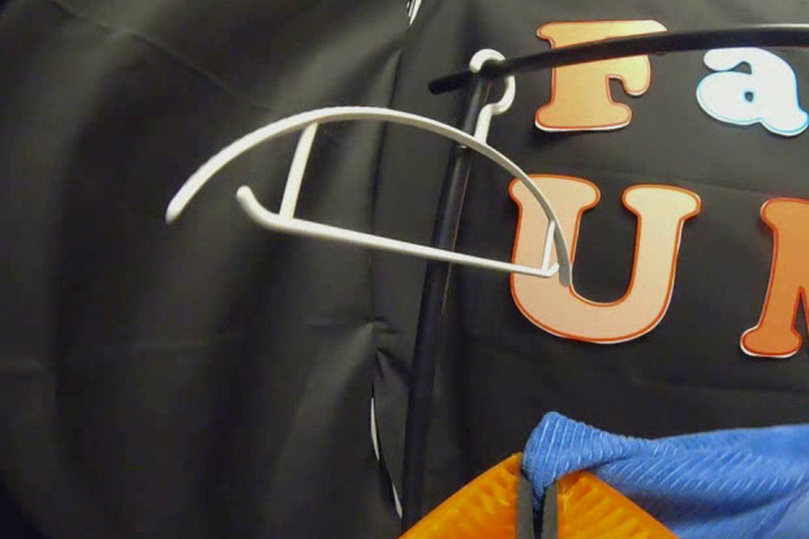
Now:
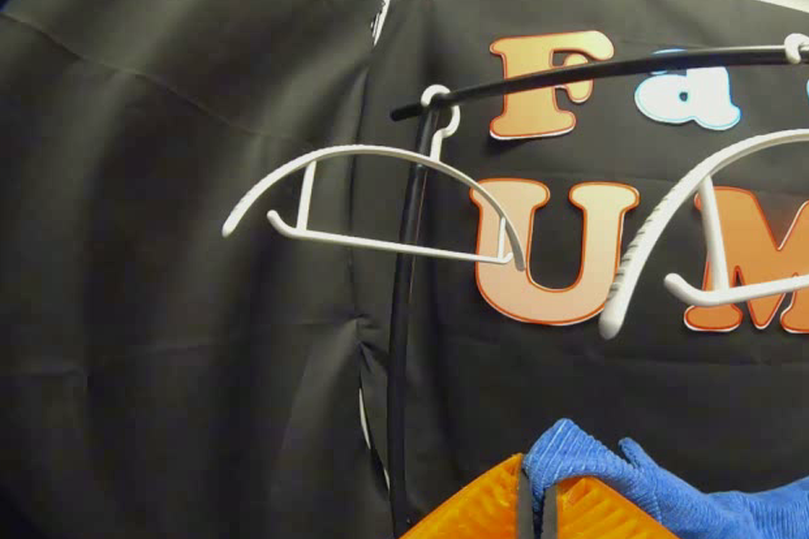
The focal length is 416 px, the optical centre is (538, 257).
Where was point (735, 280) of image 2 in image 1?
[798, 302]
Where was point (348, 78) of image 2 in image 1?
[379, 58]
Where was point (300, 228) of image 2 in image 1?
[284, 213]
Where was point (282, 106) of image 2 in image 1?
[302, 82]
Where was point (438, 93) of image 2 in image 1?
[490, 58]
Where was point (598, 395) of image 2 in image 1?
[637, 419]
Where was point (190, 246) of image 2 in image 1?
[189, 233]
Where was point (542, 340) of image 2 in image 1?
[582, 358]
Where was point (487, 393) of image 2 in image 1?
[514, 412]
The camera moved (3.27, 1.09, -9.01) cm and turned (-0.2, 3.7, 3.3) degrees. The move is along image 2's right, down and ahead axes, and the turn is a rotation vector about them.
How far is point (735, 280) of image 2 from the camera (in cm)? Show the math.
In image 1: (798, 302)
Lens distortion: too large to triangulate
Estimated depth ≈ 73.1 cm
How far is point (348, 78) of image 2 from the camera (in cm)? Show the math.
In image 1: (379, 58)
Lens distortion: too large to triangulate
Estimated depth ≈ 83.1 cm
